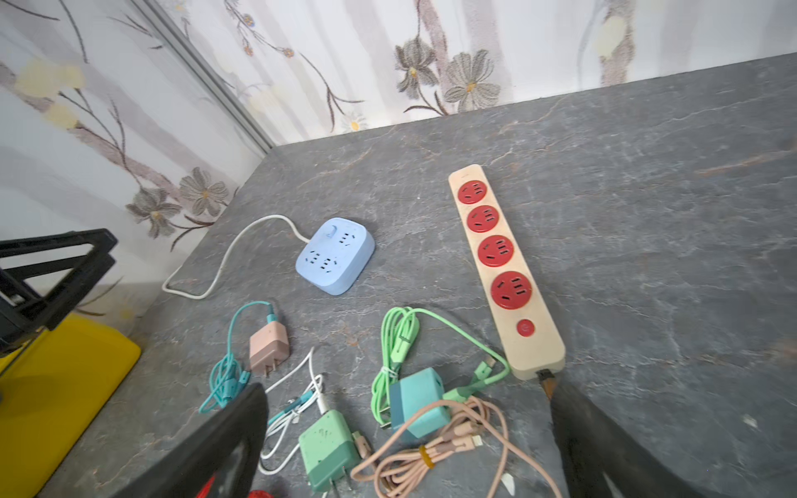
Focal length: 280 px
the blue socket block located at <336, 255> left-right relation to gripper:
left
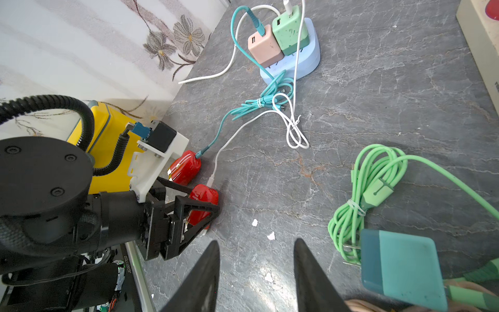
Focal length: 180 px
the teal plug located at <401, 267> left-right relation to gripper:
right
